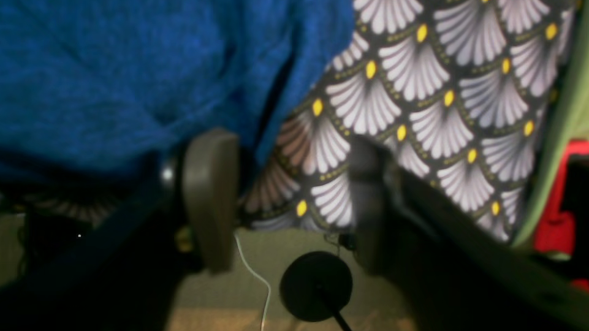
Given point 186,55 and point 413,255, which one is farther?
point 186,55

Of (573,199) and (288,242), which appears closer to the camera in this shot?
(573,199)

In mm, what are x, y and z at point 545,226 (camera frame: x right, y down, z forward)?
(124, 30, 164)

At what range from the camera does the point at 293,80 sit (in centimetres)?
11.4

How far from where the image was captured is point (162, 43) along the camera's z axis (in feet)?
0.359

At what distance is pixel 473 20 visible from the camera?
0.136m

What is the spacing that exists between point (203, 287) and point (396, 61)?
2.975 ft

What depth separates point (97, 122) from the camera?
4.13 inches

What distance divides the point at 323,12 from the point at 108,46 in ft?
0.229

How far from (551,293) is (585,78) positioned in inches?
5.53

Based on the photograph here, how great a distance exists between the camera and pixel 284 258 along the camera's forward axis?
3.118ft

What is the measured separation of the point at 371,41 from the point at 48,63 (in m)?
0.108

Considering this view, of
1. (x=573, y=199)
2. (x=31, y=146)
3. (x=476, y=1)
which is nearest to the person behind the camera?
(x=31, y=146)

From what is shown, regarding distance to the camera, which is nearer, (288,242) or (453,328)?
(453,328)

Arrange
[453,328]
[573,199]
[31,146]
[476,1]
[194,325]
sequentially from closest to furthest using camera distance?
[453,328] → [31,146] → [476,1] → [573,199] → [194,325]

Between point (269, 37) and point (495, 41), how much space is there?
0.095 m

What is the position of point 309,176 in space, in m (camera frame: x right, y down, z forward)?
(0.006, 0.005, 0.131)

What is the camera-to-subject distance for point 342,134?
0.437ft

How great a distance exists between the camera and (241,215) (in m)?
0.128

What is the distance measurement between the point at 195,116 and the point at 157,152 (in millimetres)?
18

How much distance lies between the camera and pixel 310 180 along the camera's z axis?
0.131 m

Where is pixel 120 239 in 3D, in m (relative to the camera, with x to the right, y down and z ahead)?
(-0.036, 0.015, 0.068)

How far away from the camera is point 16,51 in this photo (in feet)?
0.315
